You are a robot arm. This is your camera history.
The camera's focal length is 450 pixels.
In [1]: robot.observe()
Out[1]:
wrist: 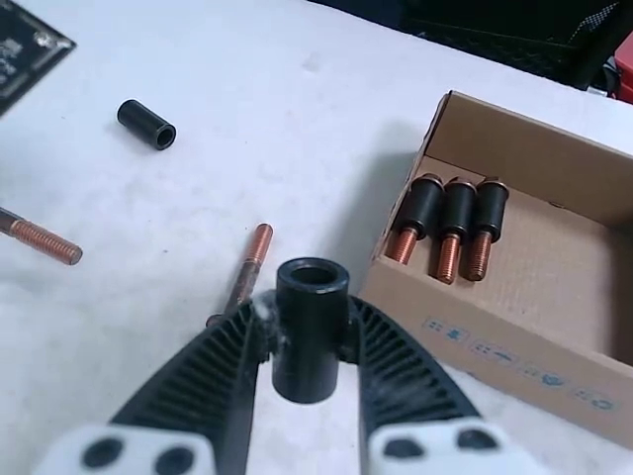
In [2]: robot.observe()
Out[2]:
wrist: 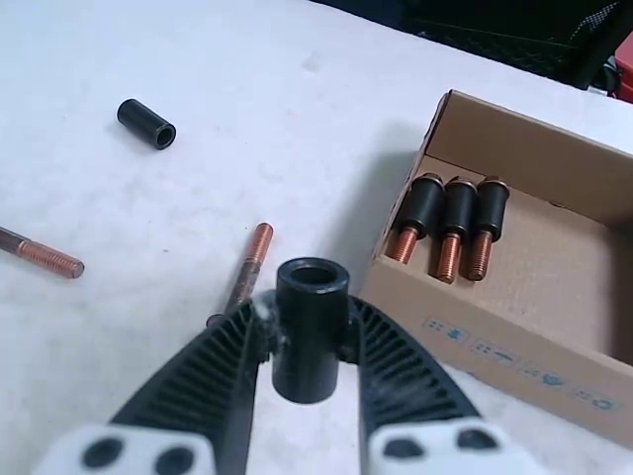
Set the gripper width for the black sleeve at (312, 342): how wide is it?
0.8 in
